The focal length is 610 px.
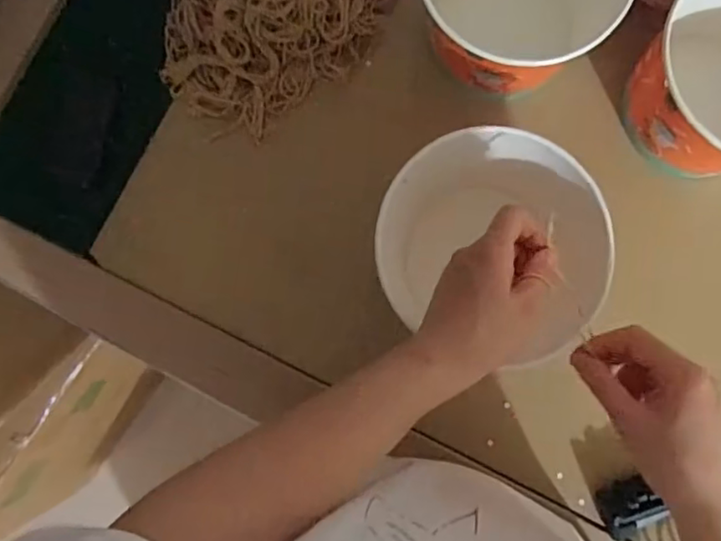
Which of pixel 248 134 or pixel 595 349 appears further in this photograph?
pixel 248 134

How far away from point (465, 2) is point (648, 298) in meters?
0.325

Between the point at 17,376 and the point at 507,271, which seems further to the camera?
the point at 17,376

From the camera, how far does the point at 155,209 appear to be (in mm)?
569

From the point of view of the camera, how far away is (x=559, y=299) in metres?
0.381

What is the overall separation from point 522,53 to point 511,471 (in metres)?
0.388

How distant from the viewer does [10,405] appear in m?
0.797

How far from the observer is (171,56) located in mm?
558

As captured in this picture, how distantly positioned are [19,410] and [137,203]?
0.429 metres

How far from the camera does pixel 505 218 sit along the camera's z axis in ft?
1.242

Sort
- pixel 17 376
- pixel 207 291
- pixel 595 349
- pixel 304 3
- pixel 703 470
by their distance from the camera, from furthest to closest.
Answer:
pixel 17 376 → pixel 207 291 → pixel 304 3 → pixel 595 349 → pixel 703 470

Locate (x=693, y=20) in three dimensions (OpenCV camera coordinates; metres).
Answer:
(0.296, -0.222, 0.512)

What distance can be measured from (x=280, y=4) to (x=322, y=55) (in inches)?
2.26

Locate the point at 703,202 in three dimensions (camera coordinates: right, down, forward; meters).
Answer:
(0.323, -0.064, 0.552)

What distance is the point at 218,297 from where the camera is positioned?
0.564m

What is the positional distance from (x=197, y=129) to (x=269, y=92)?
73 mm

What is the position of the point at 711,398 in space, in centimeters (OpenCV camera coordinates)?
(20.6, 7.5, 34.9)

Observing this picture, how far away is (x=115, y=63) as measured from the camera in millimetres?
585

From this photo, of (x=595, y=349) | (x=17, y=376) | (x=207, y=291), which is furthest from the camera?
(x=17, y=376)

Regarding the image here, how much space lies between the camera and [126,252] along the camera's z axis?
570mm

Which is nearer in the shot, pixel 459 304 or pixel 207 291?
pixel 459 304

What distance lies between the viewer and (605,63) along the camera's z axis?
57.0cm
